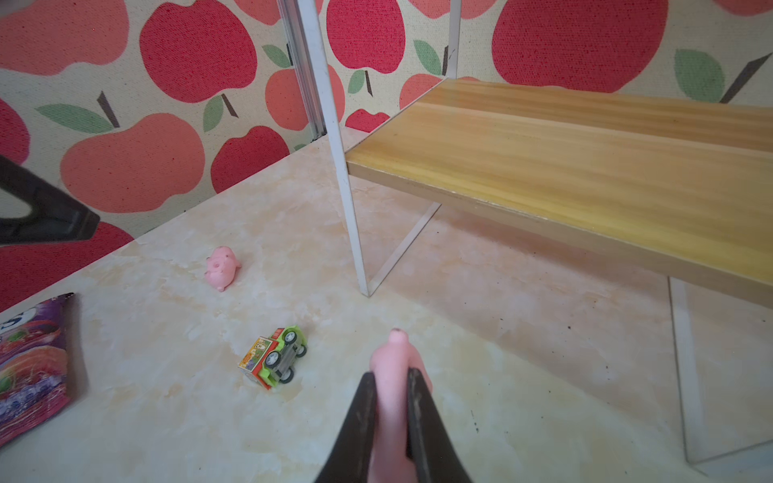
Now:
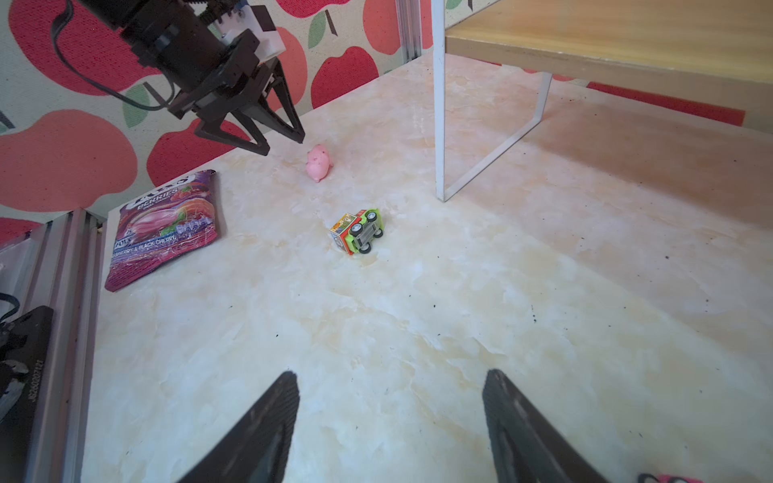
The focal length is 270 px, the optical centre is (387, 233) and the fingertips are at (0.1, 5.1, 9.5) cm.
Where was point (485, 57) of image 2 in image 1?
[387, 184]
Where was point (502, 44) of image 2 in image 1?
[401, 176]
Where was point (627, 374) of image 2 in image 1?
[566, 471]
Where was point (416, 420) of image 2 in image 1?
out of view
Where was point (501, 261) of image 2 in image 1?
[434, 361]
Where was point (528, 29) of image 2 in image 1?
[422, 158]
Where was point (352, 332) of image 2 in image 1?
out of view
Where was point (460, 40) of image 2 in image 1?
[361, 167]
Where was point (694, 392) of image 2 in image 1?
[620, 475]
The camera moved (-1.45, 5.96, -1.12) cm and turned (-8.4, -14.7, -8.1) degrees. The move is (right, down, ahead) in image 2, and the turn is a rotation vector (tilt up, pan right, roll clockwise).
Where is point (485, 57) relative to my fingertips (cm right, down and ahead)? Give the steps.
Same point in image 1: (387, 184)
Lens distortion: small, but non-square pixels can throw off triangulation
Estimated depth ≈ 19.1 cm
Right of the camera ≈ 6.9 cm
Down from the camera ≈ -11.5 cm
From the fingertips = (right, down, depth) - fingertips = (6.9, -11.5, 19.1) - (0.1, 5.1, 9.5) = (6.8, -16.6, 9.6) cm
If I closed now, would that point be between the fingertips? no
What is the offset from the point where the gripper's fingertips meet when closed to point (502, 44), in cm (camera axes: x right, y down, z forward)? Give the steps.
Same point in image 1: (401, 176)
Lens distortion: small, but non-square pixels can throw off triangulation
Estimated depth ≈ 17.9 cm
Right of the camera ≈ 7.6 cm
Down from the camera ≈ -11.7 cm
From the fingertips = (right, down, depth) - fingertips = (7.6, -11.7, 17.9) - (0.1, 5.1, 9.5) = (7.5, -16.8, 8.4) cm
If I closed now, would that point be between the fingertips? no
